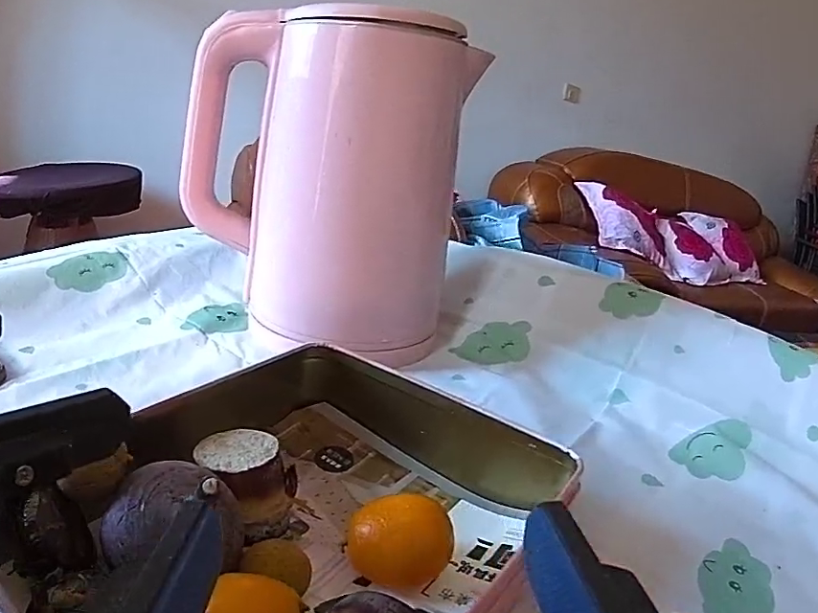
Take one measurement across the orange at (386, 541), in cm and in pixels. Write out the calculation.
Physical span: about 3.9 cm
Opposite edges: (347, 541), (453, 541)
Span in the image = 453 - 347 = 106 px
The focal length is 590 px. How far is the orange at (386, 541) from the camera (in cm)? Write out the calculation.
Depth = focal length * physical span / span in the image = 590 * 3.9 / 106 = 21.7 cm
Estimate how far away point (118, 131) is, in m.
2.09
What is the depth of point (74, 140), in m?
2.04
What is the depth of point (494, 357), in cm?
41.1
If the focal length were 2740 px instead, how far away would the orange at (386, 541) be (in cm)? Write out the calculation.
Depth = focal length * physical span / span in the image = 2740 * 3.9 / 106 = 100.8 cm
